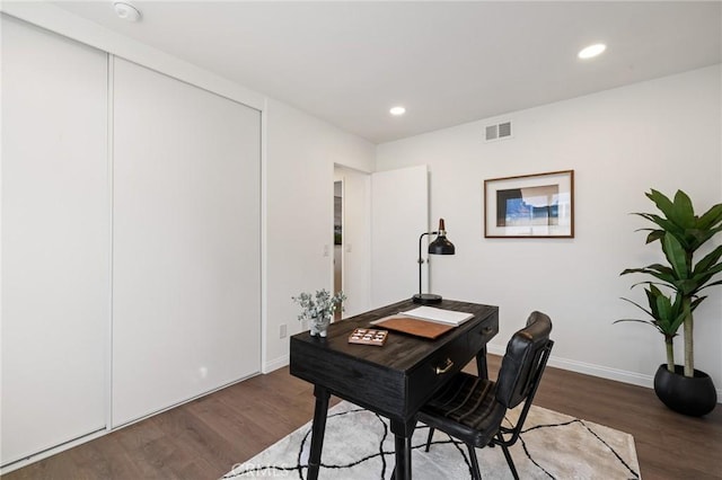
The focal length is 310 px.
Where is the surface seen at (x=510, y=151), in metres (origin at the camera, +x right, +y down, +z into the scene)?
(1.56, -0.92, 3.22)

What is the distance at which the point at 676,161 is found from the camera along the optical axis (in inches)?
96.3

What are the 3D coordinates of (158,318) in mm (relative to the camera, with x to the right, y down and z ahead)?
(-1428, 553, 2182)

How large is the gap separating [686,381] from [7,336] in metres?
4.11

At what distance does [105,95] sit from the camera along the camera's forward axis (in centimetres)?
196

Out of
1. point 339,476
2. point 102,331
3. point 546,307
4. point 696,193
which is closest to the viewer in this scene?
point 339,476

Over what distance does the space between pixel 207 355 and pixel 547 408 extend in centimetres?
260

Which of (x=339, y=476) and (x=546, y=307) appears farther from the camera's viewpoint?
(x=546, y=307)

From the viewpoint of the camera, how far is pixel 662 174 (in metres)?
2.49

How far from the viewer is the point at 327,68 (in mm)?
2375

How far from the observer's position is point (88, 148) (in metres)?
1.89

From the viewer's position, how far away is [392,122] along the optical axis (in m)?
3.47

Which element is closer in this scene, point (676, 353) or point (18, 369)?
point (18, 369)

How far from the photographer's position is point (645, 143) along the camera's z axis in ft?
8.39

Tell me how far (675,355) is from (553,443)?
4.96 feet

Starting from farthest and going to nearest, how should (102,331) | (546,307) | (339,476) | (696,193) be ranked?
(546,307)
(696,193)
(102,331)
(339,476)

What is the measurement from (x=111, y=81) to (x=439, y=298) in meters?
2.56

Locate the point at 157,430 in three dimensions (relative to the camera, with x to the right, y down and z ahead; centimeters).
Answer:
(-130, 122, 197)

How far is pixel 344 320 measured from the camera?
5.46ft

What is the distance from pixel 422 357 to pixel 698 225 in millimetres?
2230

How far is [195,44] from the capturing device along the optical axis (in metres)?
2.10

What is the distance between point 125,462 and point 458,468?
1.80 metres
